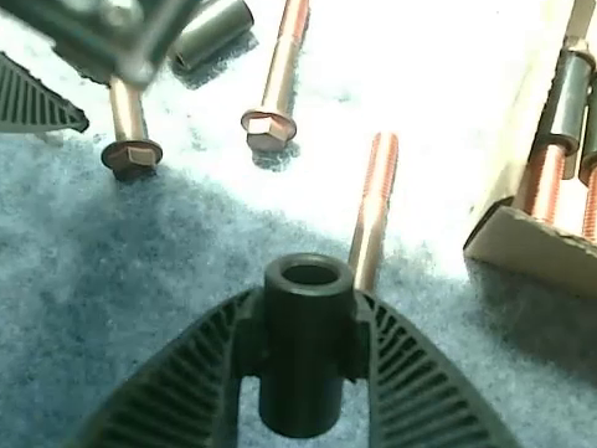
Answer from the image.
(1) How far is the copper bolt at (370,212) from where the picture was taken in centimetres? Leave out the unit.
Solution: 18.9
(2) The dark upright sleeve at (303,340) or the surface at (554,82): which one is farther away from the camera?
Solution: surface at (554,82)
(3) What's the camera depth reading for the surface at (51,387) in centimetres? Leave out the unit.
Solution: 18.2
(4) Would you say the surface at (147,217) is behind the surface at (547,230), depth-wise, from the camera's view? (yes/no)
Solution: yes
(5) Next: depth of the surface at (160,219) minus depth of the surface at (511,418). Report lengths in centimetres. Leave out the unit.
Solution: 2.8
